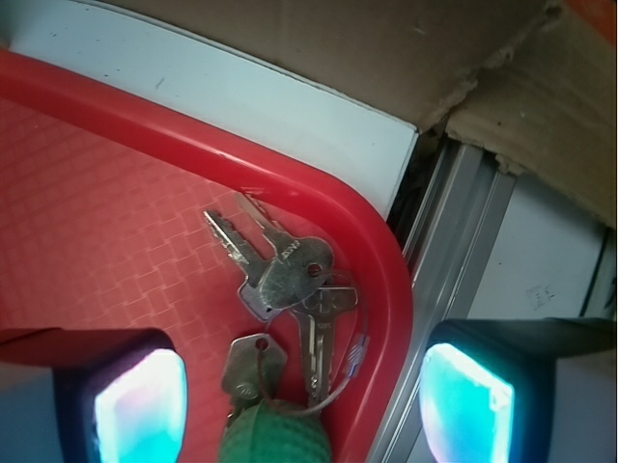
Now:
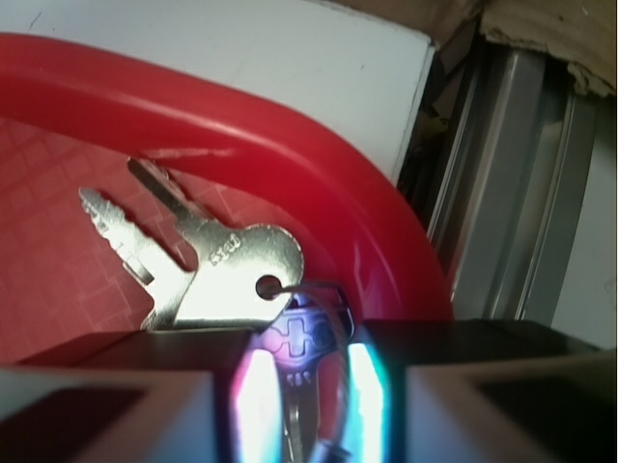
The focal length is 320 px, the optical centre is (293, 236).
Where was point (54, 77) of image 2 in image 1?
[199, 145]
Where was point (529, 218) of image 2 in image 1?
[462, 243]
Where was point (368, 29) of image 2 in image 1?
[379, 120]
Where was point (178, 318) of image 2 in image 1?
[261, 284]
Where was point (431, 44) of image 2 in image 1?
[416, 131]
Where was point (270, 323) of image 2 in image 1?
[312, 290]
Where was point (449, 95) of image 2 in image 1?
[425, 163]
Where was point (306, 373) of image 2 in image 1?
[329, 322]
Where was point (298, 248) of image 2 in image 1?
[332, 251]
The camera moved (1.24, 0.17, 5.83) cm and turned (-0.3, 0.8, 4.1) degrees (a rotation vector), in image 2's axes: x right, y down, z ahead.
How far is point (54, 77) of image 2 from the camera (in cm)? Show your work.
Same point in image 1: (199, 145)
Lens distortion: too large to triangulate
Depth ~ 6.6 cm
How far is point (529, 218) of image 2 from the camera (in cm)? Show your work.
Same point in image 1: (462, 243)
Lens distortion: too large to triangulate
Depth ~ 7.2 cm
